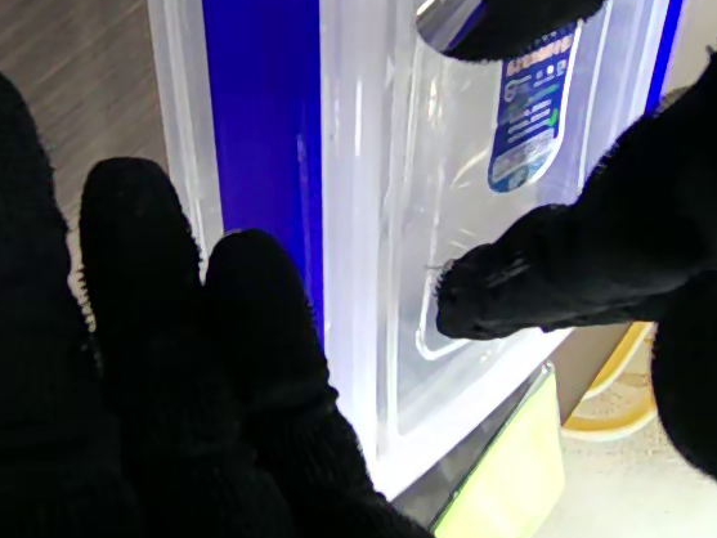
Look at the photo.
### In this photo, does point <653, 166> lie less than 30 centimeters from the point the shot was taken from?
yes

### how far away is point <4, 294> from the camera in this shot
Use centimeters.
8.2 centimeters

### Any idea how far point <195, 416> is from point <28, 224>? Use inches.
1.4 inches

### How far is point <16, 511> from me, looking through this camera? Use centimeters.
7.8 centimeters

